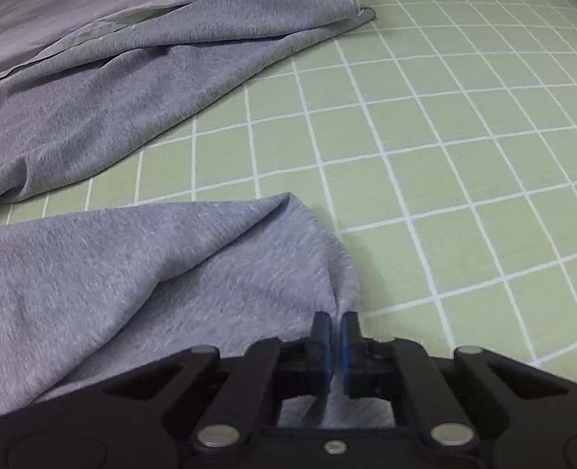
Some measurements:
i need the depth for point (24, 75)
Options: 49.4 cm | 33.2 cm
33.2 cm

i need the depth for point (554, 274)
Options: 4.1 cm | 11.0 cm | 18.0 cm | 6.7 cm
18.0 cm

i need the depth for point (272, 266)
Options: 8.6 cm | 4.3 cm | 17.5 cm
17.5 cm

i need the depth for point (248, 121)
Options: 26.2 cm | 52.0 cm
26.2 cm

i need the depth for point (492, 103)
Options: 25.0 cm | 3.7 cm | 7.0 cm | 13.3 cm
25.0 cm

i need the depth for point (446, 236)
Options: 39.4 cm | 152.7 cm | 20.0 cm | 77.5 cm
20.0 cm

